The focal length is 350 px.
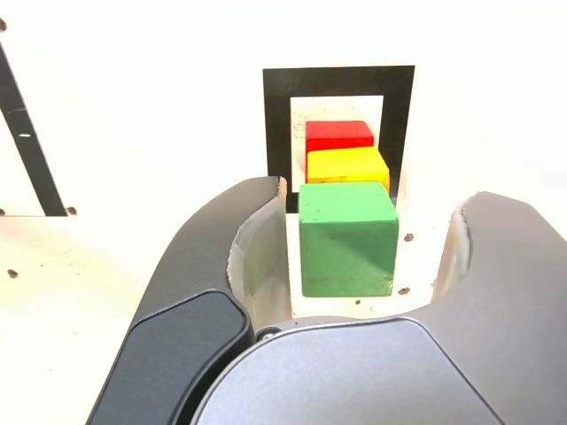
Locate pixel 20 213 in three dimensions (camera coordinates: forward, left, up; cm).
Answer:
(28.4, 21.5, -0.1)

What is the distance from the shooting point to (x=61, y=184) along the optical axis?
26.8 centimetres

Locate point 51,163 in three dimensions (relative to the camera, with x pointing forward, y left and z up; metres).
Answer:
(0.260, 0.174, 0.038)

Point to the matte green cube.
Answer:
[347,237]

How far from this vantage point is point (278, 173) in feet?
0.815

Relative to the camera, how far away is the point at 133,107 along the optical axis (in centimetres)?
23.4

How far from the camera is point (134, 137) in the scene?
24.4 centimetres

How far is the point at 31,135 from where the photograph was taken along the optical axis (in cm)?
25.0

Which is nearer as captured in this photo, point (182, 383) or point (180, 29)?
point (182, 383)

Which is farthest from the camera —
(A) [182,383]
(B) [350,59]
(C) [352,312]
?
(C) [352,312]

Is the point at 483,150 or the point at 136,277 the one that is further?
the point at 136,277

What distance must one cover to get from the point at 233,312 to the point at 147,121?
0.676ft

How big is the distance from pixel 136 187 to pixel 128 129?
44 mm

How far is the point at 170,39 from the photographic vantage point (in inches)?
8.33

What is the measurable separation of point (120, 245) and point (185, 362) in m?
0.258

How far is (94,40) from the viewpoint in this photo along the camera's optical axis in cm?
21.6

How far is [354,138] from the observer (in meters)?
0.199

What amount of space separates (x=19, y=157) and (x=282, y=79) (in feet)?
0.680
